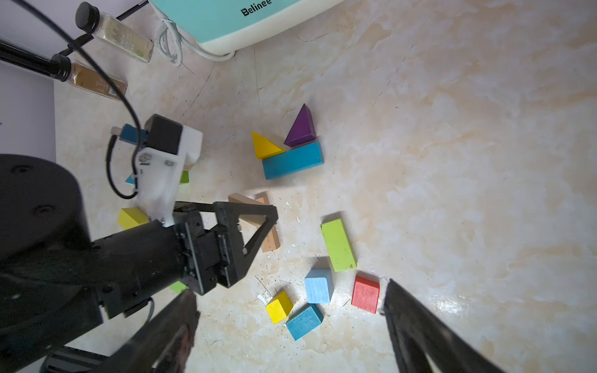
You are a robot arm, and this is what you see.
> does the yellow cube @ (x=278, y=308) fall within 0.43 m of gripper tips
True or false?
True
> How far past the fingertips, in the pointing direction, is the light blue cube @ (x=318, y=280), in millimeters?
The light blue cube @ (x=318, y=280): 127 mm.
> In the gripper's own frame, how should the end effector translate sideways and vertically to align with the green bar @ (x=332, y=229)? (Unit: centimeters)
Go 5 cm right and 9 cm down.
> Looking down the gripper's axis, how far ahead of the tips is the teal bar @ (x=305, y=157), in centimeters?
22 cm from the fingertips.
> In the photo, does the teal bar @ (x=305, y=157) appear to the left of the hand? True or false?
False
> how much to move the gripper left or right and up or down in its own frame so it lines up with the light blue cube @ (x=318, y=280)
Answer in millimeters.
Shift 32 mm right and 140 mm down.
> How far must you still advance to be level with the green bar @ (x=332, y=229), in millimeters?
163 mm in the pointing direction.
